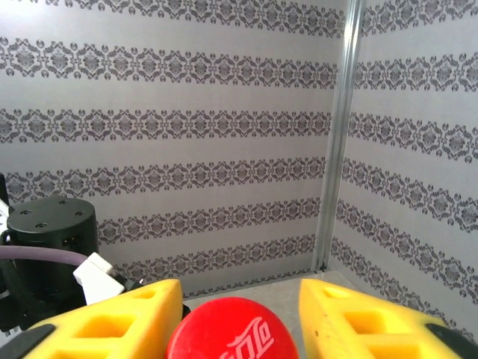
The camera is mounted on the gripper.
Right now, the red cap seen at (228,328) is 22 millimeters from the gripper tips.
